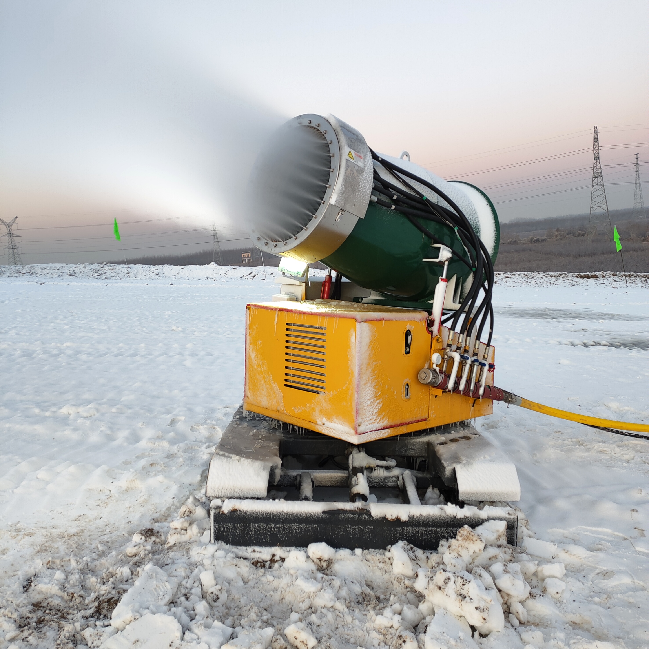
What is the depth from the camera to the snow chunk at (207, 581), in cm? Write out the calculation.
Opposite edges: (202, 572), (207, 591)
Actual span parallel to the image plane ~ 8.2 cm
Apparent span = sqrt((207 - 202)**2 + (591 - 572)**2) = 20 px
Focal length ~ 480 px
Distance = focal length * actual span / apparent span = 480 * 8.2 / 20 = 196.8 cm
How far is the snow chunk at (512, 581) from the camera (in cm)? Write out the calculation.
Opposite edges: (500, 562), (520, 601)
Actual span parallel to the image plane ~ 17.0 cm
Apparent span = sqrt((520 - 500)**2 + (601 - 562)**2) = 44 px
Distance = focal length * actual span / apparent span = 480 * 17.0 / 44 = 185.5 cm
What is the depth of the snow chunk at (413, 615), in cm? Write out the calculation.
Opposite edges: (404, 605), (422, 619)
Actual span parallel to the image plane ~ 8.9 cm
Apparent span = sqrt((422 - 404)**2 + (619 - 605)**2) = 23 px
Distance = focal length * actual span / apparent span = 480 * 8.9 / 23 = 185.7 cm
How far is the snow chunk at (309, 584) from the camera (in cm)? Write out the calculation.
Opposite edges: (295, 581), (320, 588)
Actual span parallel to the image plane ~ 10.8 cm
Apparent span = sqrt((320 - 295)**2 + (588 - 581)**2) = 26 px
Distance = focal length * actual span / apparent span = 480 * 10.8 / 26 = 199.4 cm
